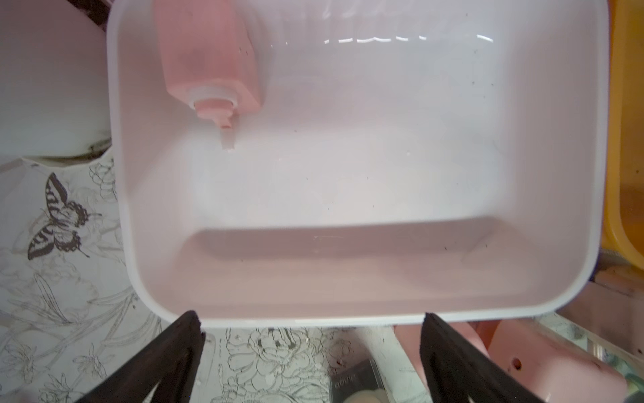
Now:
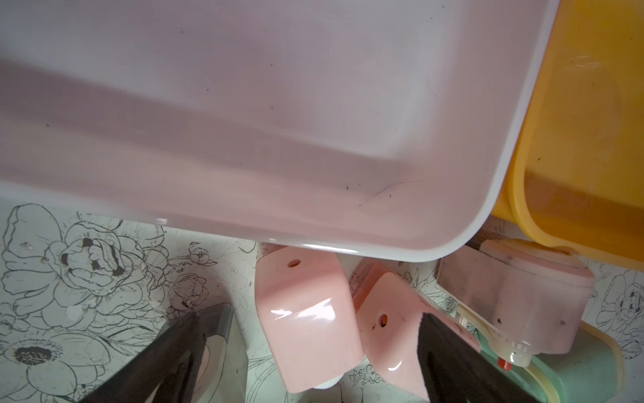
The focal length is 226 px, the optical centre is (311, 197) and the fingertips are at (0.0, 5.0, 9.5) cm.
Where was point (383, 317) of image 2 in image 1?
[516, 360]
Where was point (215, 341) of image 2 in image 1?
[380, 392]
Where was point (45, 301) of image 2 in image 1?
[252, 372]
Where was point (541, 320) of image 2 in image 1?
out of view
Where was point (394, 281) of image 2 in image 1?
[513, 323]
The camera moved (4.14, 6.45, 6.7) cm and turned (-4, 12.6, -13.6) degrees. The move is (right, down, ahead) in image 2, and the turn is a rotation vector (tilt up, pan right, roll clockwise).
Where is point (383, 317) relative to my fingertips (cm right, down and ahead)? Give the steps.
Match in image 1: (516, 360)
Lens distortion: small, but non-square pixels can throw off triangulation
Depth by eye: about 16.2 cm
Right of the camera: about 5.2 cm
Down from the camera: about 8.1 cm
Offset = (right, down, depth) - fingertips = (5.2, 8.1, 16.2) - (0.0, 5.0, 9.5) = (5.2, 3.1, 6.7) cm
Is that point where the fingertips would close? no
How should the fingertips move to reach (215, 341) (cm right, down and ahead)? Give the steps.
Match in image 1: (380, 392)
Lens distortion: small, but non-square pixels can throw off triangulation
Depth by eye: about 14.7 cm
Right of the camera: about -6.2 cm
Down from the camera: about 8.8 cm
Offset = (right, down, depth) - fingertips = (-6.2, 8.8, 14.7) - (0.0, 5.0, 9.5) = (-6.2, 3.8, 5.2) cm
Is that point where the fingertips would close? no
